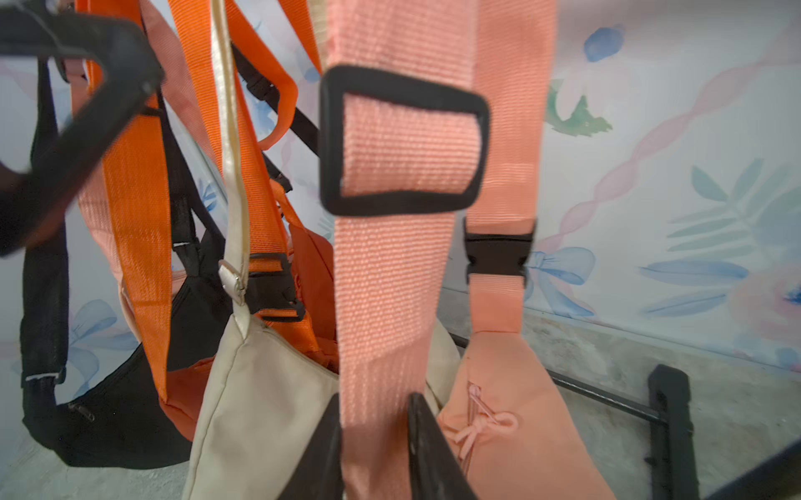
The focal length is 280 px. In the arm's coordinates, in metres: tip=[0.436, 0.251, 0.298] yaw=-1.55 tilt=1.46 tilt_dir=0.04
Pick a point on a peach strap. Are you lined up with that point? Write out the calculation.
Peach strap: at (410, 148)
Going straight down, the gripper lands at: (384, 409)
Error right in the picture ≈ 0.020 m
Error up in the picture ≈ 0.013 m
Picture right, in the arm's axes = (cos(yaw), sin(yaw)) = (cos(-1.55), sin(-1.55)) = (0.021, -1.000)
Picture up, in the arm's axes = (-sin(yaw), cos(yaw)) = (1.000, 0.021)
Move = error right * picture right + error up * picture up = 0.020 * (0.021, -1.000) + 0.013 * (1.000, 0.021) = (0.013, -0.020) m
New position = tip + move = (0.436, 0.251) + (0.013, -0.020) = (0.449, 0.231) m
Distance to move = sqrt(0.013^2 + (-0.020)^2) = 0.024 m
Lined up (within 0.02 m)? 0.024 >= 0.02, so no
